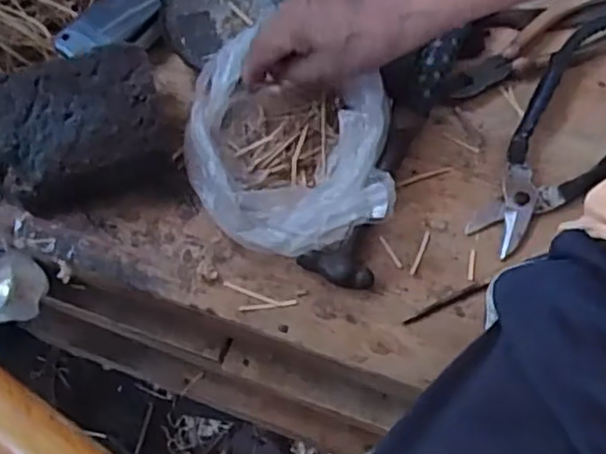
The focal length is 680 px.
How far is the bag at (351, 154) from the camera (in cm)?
48.4
